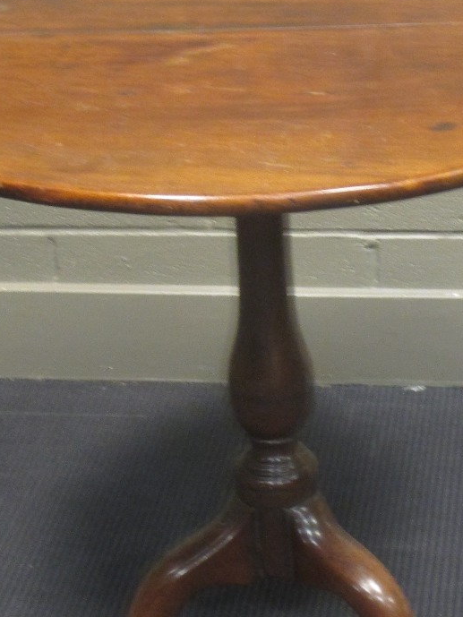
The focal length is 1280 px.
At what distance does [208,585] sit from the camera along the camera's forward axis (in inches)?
58.8

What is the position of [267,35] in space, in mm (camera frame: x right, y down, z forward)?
(36, -272, 1292)

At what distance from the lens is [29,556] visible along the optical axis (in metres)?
1.78

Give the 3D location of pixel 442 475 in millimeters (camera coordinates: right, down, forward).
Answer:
(313, 248, 1885)

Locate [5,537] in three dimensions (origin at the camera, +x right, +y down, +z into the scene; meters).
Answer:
(-0.32, 0.33, 1.82)

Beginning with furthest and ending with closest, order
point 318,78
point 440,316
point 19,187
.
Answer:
point 440,316, point 318,78, point 19,187

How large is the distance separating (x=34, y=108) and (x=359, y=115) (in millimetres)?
287

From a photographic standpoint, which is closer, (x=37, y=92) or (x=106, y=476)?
(x=37, y=92)

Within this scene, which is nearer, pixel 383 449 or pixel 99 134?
pixel 99 134

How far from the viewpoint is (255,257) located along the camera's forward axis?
1324 mm

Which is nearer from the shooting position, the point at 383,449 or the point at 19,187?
the point at 19,187

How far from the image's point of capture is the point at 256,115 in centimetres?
109

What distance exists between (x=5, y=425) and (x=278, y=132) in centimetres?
116

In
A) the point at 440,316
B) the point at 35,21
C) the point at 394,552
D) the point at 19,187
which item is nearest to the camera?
the point at 19,187

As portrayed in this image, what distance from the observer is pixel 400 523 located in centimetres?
179

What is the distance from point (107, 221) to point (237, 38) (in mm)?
820

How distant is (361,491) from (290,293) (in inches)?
19.1

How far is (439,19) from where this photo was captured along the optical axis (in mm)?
1314

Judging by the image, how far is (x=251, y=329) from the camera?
137 centimetres

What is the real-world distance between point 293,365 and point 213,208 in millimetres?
468

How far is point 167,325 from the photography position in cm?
213

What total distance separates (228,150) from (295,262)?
1035 millimetres

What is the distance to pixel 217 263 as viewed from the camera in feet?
6.81
